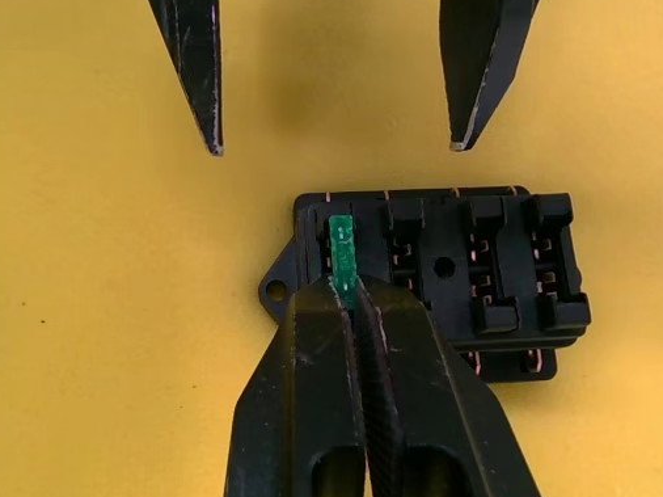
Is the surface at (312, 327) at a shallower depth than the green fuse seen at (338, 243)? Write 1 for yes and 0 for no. 1
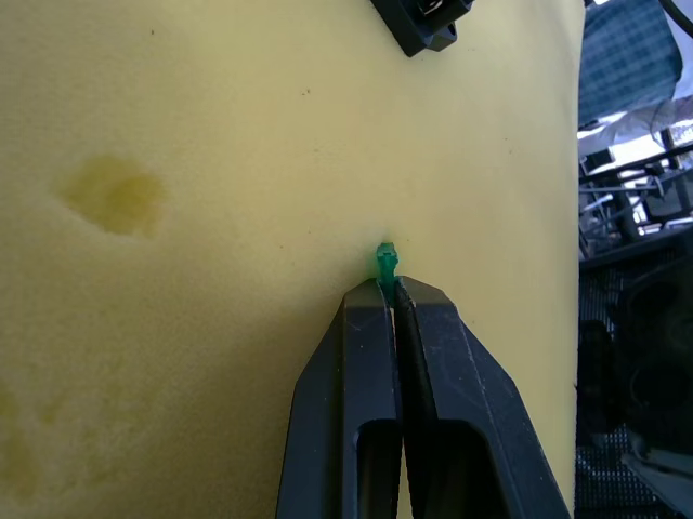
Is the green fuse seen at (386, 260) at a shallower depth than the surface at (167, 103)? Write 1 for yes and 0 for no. 0
